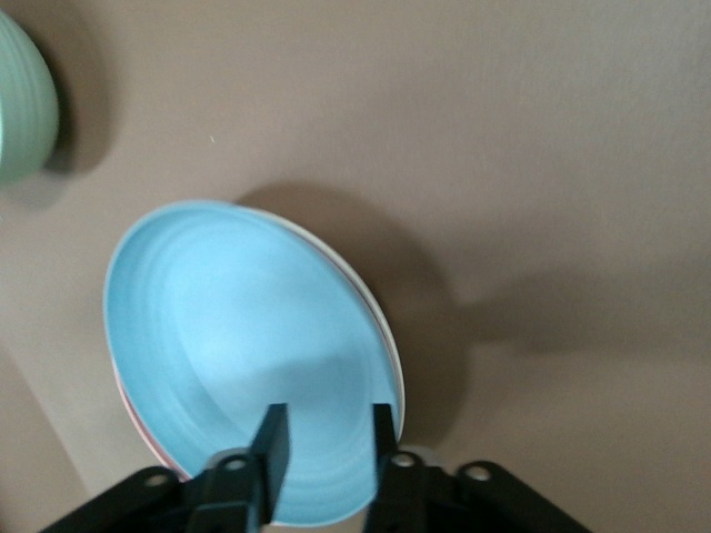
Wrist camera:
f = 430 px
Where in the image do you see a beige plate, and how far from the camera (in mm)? (393, 356), 191 millimetres
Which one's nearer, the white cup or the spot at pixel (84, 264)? No white cup in view.
